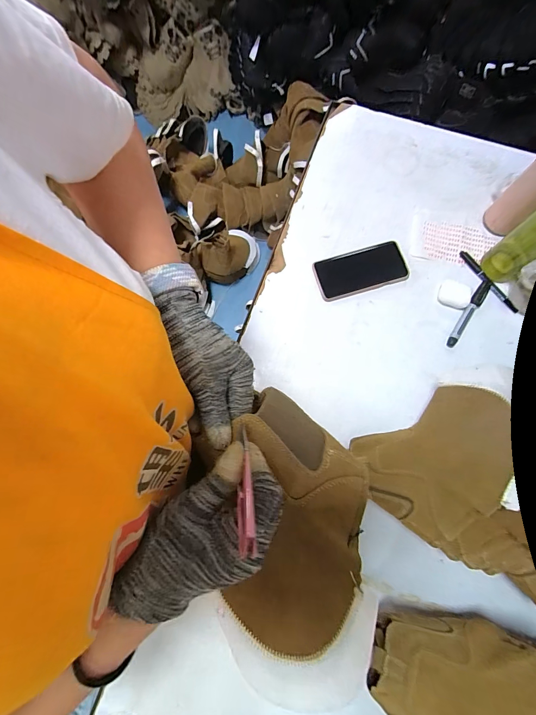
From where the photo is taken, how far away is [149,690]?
1.552ft

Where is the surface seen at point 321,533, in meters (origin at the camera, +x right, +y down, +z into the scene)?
(0.047, 0.154, 0.287)

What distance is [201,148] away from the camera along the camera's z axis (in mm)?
1447

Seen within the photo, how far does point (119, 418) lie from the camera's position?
18.6cm

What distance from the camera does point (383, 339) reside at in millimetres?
571

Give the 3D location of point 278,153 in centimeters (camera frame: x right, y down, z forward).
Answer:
(4.7, -91.5, 146.6)

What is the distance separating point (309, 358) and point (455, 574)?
15.81 inches

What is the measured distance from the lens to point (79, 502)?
0.173 metres

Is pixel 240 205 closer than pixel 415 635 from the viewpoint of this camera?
No

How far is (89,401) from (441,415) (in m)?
0.443

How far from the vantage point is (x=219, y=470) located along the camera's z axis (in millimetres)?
246

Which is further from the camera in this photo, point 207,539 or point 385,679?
point 385,679

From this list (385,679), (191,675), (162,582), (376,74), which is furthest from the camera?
(376,74)

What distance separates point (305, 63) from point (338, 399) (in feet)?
4.580

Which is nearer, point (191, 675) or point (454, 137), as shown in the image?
point (191, 675)

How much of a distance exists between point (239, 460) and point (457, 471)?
1.000 ft

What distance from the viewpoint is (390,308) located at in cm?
58.7

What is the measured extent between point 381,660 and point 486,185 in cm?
81.2

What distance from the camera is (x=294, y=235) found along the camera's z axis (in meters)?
0.629

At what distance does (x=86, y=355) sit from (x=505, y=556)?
20.31 inches

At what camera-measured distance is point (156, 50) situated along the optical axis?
156.7 cm

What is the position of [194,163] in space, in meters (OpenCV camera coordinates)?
(-0.326, -0.858, 1.449)

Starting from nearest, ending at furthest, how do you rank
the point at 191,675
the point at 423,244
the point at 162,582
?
the point at 162,582 → the point at 191,675 → the point at 423,244
